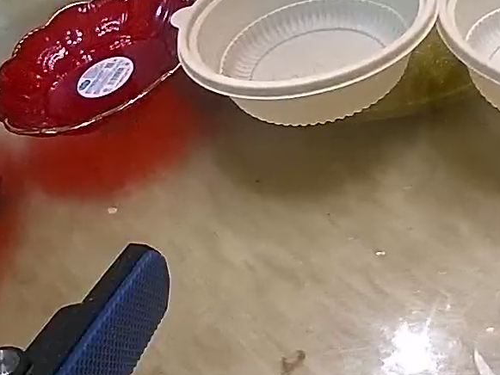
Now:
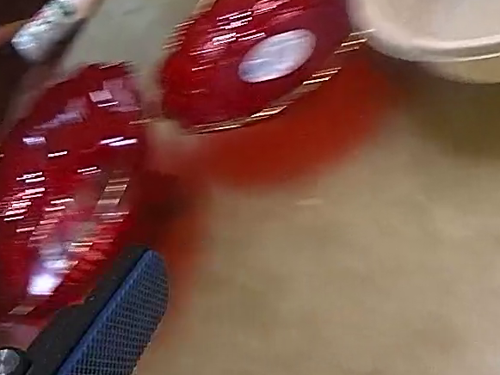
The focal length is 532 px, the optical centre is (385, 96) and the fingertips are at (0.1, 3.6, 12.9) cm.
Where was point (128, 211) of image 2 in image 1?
out of view
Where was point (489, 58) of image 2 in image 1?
[272, 100]
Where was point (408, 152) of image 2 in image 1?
[207, 179]
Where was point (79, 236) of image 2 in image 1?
out of view
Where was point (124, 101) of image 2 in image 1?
out of view
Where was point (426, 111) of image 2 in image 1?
[228, 144]
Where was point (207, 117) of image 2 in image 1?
[33, 123]
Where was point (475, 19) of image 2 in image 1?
[278, 66]
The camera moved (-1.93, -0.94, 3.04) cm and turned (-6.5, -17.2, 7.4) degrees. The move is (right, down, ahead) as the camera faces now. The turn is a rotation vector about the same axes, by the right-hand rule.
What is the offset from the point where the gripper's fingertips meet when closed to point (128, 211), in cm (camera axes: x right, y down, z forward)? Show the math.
Match in image 1: out of view, so can't triangulate
Depth by eye ≈ 25.9 cm
Right of the camera ≈ -13.9 cm
Down from the camera ≈ 6.2 cm
Offset = (right, down, depth) − fingertips = (-13.9, 6.2, 25.9) − (0.1, 3.6, 12.9) = (-14.0, 2.6, 13.0) cm
Between the fingers? no
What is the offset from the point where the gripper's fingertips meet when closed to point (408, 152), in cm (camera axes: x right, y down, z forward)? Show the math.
Match in image 1: (207, 179)
Lens distortion: too large to triangulate
Depth by eye ≈ 29.6 cm
Right of the camera = (x − centre x) × depth / focal length = (408 − 385) × 29.6 / 532 = 1.3 cm
Down from the camera = (y − centre y) × depth / focal length = (152 − 96) × 29.6 / 532 = 3.1 cm
Offset = (right, down, depth) − fingertips = (1.3, 3.1, 29.6) − (0.1, 3.6, 12.9) = (1.2, -0.5, 16.7) cm
Between the fingers? no
